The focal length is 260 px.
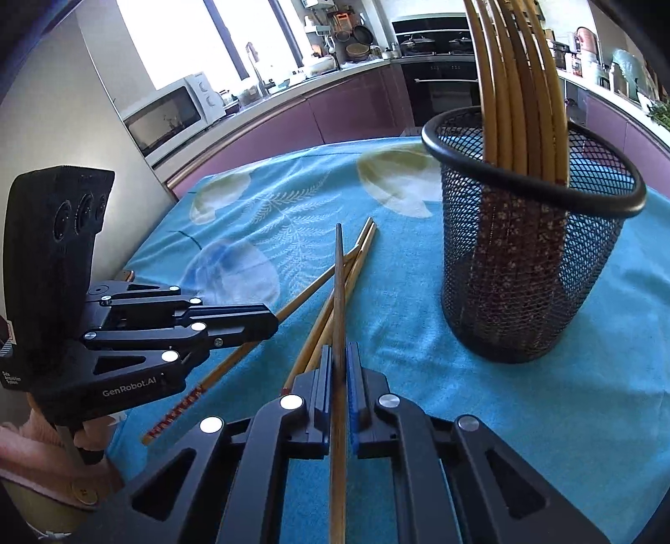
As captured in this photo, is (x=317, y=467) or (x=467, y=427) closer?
(x=467, y=427)

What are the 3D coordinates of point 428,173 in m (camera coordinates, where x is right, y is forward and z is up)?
(0.089, 0.221, 0.113)

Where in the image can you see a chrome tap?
(256, 69)

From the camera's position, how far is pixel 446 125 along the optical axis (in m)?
0.08

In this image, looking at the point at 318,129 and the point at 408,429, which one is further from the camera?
the point at 318,129

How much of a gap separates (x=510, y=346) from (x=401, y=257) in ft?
0.31

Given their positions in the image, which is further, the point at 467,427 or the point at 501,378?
the point at 501,378

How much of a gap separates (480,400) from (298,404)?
84 mm

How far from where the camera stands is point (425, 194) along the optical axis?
203mm

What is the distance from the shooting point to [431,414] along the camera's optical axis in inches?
4.07

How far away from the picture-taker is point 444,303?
13.1 cm

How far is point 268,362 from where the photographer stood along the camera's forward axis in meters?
0.15

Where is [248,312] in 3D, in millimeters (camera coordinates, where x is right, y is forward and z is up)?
(-50, 141, -13)

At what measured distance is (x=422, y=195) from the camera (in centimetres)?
20.4

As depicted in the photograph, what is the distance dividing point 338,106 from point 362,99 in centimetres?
34.4

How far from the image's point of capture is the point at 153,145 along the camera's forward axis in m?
0.58

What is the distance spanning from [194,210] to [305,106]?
823 millimetres

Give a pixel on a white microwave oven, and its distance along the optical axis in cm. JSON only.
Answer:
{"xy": [171, 113], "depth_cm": 58.5}

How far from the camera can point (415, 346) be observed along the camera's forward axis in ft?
0.42
